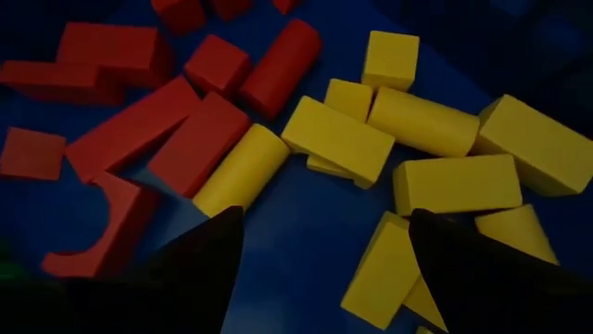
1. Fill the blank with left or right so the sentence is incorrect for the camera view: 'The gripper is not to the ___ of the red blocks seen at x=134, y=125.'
right
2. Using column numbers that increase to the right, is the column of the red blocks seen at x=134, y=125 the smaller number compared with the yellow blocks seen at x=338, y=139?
yes
